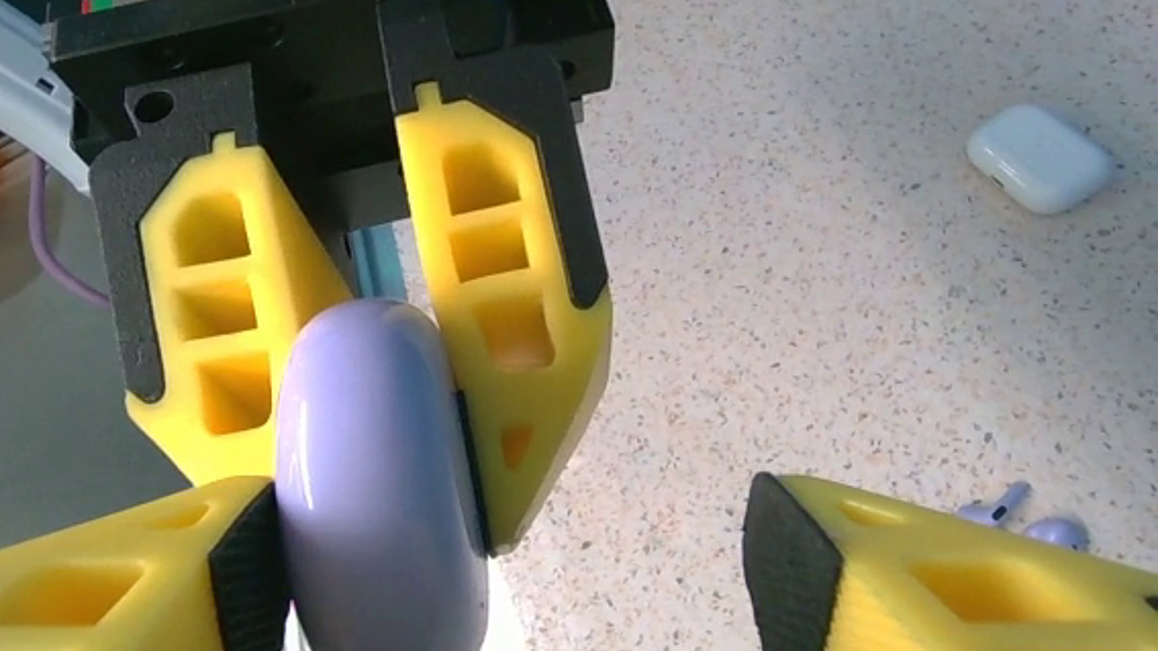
What's the minimum gripper opening that fits around the small white rounded box near (1028,149) in millimeters? Answer: Around 58 mm across.
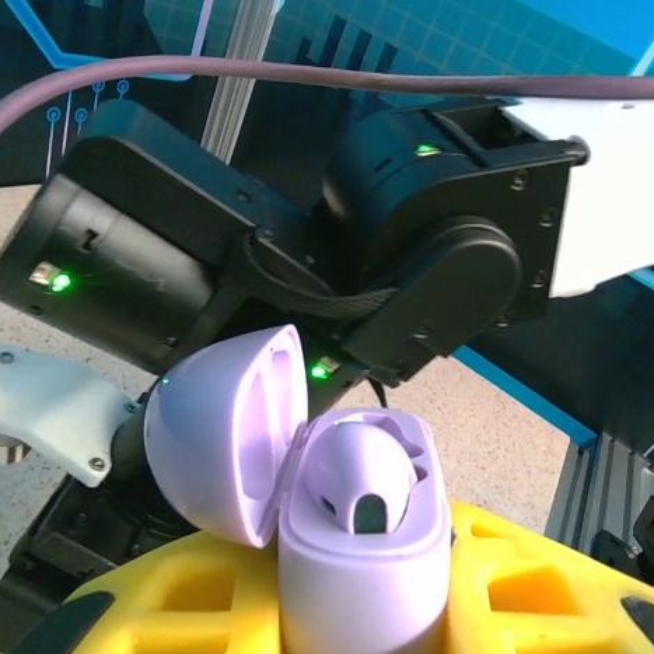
What's the minimum gripper opening that fits around the lid near (224,413) in millimeters? Answer: Around 21 mm across.
